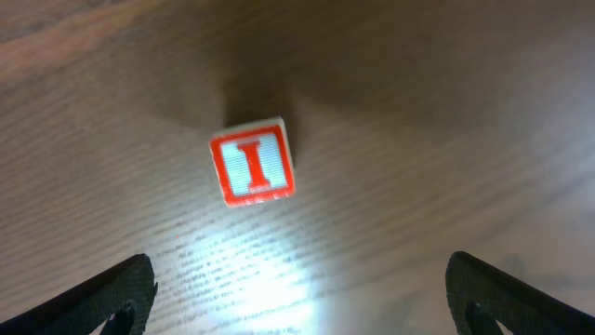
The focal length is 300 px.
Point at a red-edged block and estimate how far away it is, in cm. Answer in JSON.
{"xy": [248, 149], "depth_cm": 11.6}
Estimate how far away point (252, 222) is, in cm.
15.5
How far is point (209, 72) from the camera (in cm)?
13.9
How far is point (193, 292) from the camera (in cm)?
16.3
